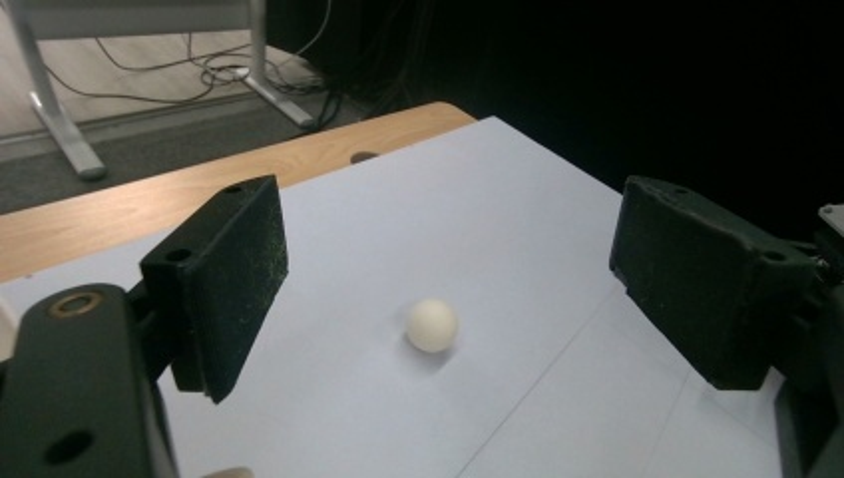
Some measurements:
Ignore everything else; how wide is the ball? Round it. 4 cm
